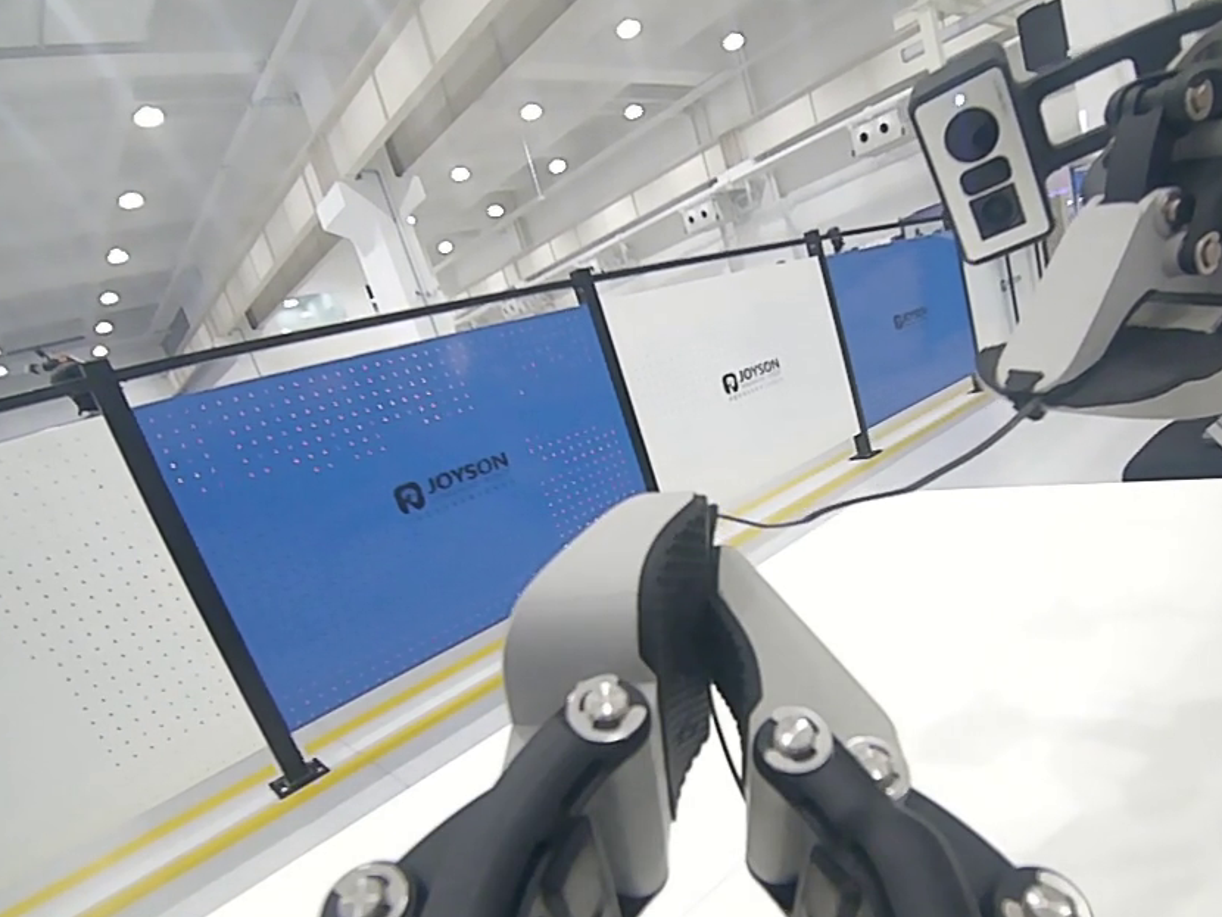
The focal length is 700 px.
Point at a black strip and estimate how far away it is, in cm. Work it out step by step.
Location: (119, 417)
Endpoints: (83, 369), (303, 785)
Size in the image = sqrt((303 - 83)^2 + (785 - 369)^2) = 471 px
Real size ≈ 114.5 cm
Distance from the camera = focal length * real size / size in the image = 700 * 114.5 / 471 = 170.2 cm
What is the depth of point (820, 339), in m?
3.399
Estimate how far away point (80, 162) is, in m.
4.662
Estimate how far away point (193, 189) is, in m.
5.342
